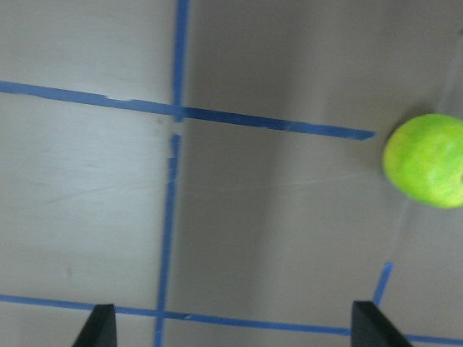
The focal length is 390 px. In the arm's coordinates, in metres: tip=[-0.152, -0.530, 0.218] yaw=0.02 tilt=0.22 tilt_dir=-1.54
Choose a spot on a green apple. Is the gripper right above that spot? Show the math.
Green apple: pixel (424, 157)
Where the gripper would land: (214, 155)
Gap right in the image ~ 0.172 m
Gap up in the image ~ 0.009 m
Image right, in the arm's axes = (cos(yaw), sin(yaw)) = (cos(0.02), sin(0.02)) = (1.000, 0.020)
Image up, in the arm's axes = (-sin(yaw), cos(yaw)) = (-0.020, 1.000)
Move = gap right * image right + gap up * image up = 0.172 * (1.000, 0.020) + 0.009 * (-0.020, 1.000) = (0.172, 0.012) m
New position = tip + move = (-0.152, -0.530) + (0.172, 0.012) = (0.020, -0.518) m
Distance to move = sqrt(0.172**2 + 0.012**2) = 0.172 m
Lined up (within 0.02 m)? 0.172 >= 0.02, so no
